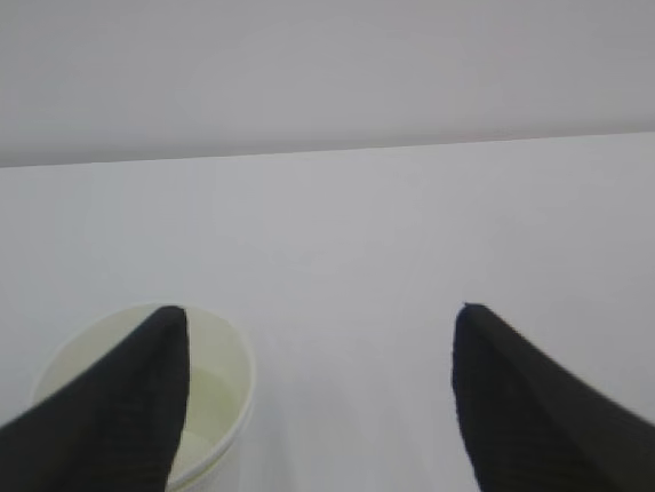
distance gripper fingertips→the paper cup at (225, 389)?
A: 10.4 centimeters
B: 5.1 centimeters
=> A: 10.4 centimeters
